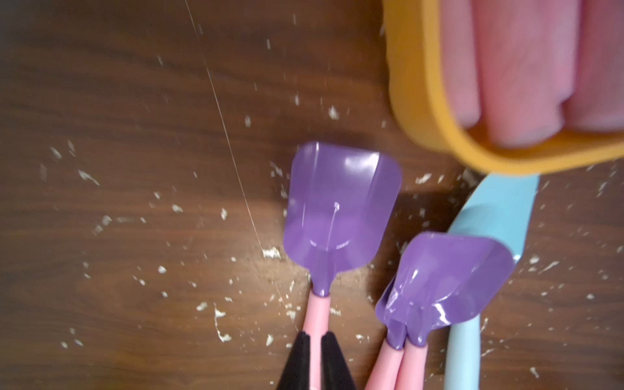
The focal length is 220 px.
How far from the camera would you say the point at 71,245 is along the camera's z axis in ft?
0.519

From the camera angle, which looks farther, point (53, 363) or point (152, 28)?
point (53, 363)

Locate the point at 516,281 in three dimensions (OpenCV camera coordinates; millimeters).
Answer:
(185, 65, 197)

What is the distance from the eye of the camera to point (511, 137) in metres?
0.112

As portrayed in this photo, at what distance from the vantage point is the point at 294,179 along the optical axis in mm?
149

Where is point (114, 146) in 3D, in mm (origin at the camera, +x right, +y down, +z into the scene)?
(-130, -36, 144)

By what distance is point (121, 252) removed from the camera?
0.533ft

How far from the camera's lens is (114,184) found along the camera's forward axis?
0.150m

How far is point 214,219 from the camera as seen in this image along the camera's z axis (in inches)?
6.37

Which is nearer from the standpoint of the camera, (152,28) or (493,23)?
(493,23)

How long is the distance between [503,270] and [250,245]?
6.95 inches

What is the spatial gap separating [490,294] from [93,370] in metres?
0.325

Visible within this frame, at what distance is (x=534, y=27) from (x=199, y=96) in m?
0.178

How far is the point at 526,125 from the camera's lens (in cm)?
10.8

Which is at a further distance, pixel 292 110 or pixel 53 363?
pixel 53 363

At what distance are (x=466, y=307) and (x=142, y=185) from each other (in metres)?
0.251

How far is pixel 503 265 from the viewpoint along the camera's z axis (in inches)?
5.65

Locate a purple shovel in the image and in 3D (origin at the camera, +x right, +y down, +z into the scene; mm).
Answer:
[341, 208], at (21, 3, 160)
